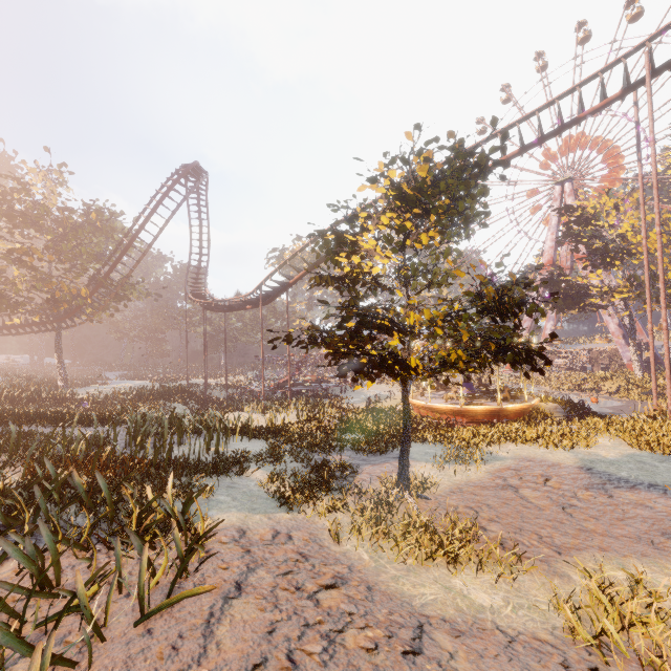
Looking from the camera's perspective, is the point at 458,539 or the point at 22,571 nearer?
the point at 22,571

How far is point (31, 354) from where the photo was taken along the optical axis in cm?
6438

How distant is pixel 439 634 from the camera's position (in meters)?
3.57

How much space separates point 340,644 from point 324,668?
0.38 metres

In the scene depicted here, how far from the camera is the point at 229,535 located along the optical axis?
17.5 ft

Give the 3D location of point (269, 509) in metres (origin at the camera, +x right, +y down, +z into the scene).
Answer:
(-1.31, 3.46, 6.70)

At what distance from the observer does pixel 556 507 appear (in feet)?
23.7

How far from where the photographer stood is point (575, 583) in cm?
489

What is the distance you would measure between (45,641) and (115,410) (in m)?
19.9

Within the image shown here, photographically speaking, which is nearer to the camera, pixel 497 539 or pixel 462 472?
pixel 497 539

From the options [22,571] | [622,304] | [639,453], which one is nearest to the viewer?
[22,571]

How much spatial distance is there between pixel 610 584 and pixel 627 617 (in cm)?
75

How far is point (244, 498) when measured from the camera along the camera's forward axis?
7.09 meters

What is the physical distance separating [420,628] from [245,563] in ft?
7.57

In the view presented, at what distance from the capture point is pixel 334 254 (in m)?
8.22

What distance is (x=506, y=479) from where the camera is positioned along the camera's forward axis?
879 cm

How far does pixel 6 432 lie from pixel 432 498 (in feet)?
45.2

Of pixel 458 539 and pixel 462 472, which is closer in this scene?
pixel 458 539

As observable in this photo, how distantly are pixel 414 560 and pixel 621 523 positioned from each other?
461 cm

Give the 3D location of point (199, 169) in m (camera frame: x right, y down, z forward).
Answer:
(-13.00, -15.91, 32.12)

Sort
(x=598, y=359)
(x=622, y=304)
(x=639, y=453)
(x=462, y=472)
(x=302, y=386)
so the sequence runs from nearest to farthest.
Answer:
(x=462, y=472), (x=639, y=453), (x=302, y=386), (x=622, y=304), (x=598, y=359)

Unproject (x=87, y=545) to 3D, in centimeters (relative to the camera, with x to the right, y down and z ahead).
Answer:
(-328, 278, 444)

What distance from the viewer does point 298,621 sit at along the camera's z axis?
345 cm
